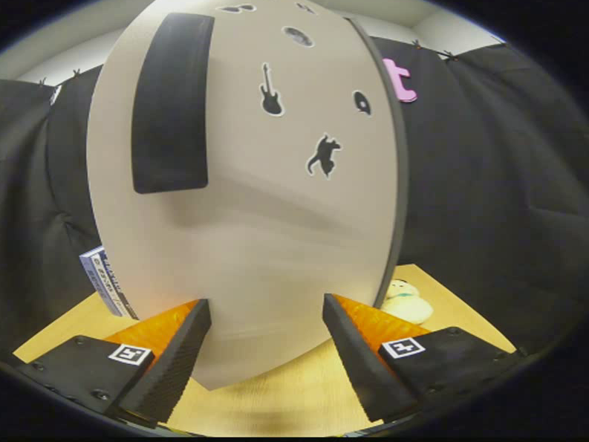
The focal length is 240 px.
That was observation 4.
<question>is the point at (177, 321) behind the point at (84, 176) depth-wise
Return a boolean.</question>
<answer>false</answer>
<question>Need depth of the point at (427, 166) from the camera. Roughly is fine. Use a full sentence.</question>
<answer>The depth at the point at (427, 166) is 856 millimeters.</answer>
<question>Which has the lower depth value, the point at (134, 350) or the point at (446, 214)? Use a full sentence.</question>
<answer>Of the point at (134, 350) and the point at (446, 214), the lower depth value goes to the point at (134, 350).</answer>
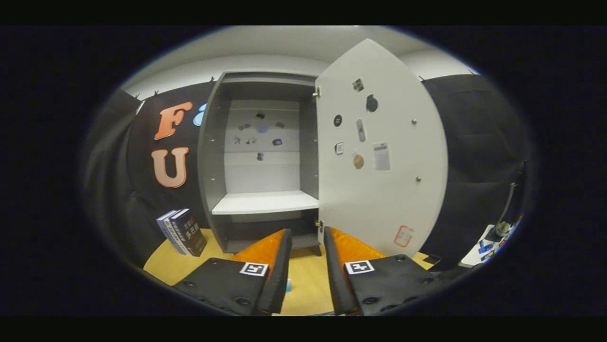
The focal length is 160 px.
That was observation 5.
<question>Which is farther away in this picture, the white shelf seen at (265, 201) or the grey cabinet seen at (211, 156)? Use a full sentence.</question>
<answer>For the white shelf seen at (265, 201) versus the grey cabinet seen at (211, 156), the deeper object is the white shelf.</answer>
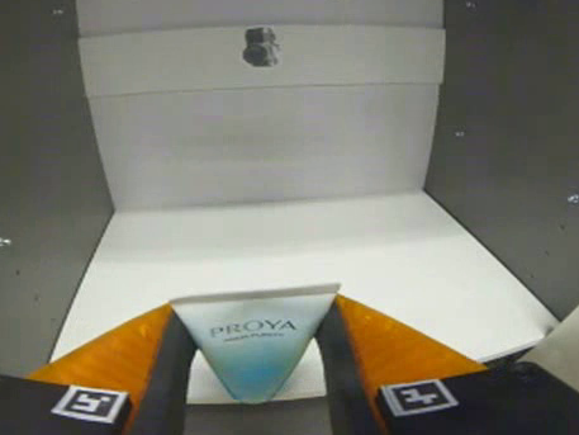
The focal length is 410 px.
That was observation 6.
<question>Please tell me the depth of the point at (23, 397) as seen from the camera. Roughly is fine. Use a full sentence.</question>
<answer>The estimated depth of the point at (23, 397) from the camera is 71 millimeters.</answer>
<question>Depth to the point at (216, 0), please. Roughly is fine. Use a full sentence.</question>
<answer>The depth of the point at (216, 0) is 347 millimeters.</answer>
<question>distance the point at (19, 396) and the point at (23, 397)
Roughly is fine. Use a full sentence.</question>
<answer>distance from the point at (19, 396) to the point at (23, 397) is roughly 1 millimeter</answer>
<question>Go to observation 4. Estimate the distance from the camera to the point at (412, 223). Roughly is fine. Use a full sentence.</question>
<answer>The distance between the lens and the point at (412, 223) is 920 millimeters.</answer>
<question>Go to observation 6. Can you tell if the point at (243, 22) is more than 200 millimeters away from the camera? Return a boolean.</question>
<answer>true</answer>
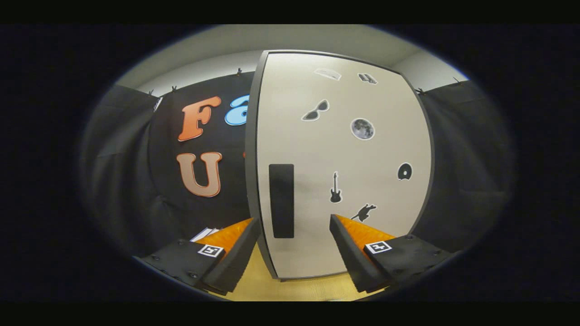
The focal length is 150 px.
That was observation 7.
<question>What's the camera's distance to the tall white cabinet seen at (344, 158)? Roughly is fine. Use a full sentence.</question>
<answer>The range from the camera to the tall white cabinet seen at (344, 158) is 242 millimeters.</answer>
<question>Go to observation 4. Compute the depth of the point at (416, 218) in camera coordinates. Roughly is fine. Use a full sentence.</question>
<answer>The photo places the point at (416, 218) at a depth of 914 millimeters.</answer>
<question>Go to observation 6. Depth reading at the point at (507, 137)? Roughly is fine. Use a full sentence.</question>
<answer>The distance between the lens and the point at (507, 137) is 319 millimeters.</answer>
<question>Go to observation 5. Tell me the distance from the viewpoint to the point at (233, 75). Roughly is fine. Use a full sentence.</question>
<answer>The point at (233, 75) appears at a camera distance of 408 millimeters.</answer>
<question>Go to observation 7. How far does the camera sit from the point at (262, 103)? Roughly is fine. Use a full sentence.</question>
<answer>The camera sees the point at (262, 103) at a depth of 224 millimeters.</answer>
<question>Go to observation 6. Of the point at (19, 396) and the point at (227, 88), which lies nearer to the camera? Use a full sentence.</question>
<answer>Between the point at (19, 396) and the point at (227, 88), the one that comes first in depth is the point at (19, 396).</answer>
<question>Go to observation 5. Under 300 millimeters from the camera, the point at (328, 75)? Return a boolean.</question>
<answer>false</answer>
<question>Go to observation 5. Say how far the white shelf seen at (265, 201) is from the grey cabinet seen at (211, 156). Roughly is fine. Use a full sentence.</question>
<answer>From the white shelf seen at (265, 201) to the grey cabinet seen at (211, 156) it is 283 millimeters.</answer>
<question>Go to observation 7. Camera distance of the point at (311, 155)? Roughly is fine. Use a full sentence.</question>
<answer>Measured from the camera, the point at (311, 155) is 239 millimeters away.</answer>
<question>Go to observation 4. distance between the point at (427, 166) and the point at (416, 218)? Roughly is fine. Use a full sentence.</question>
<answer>The segment joining the point at (427, 166) and the point at (416, 218) has a length of 245 millimeters.</answer>
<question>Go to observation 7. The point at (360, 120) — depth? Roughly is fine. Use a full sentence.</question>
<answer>Seen from the camera, the point at (360, 120) lies at a depth of 234 millimeters.</answer>
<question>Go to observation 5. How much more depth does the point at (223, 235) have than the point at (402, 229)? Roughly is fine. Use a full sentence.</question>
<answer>The front-to-back separation from the point at (402, 229) back to the point at (223, 235) is 268 millimeters.</answer>
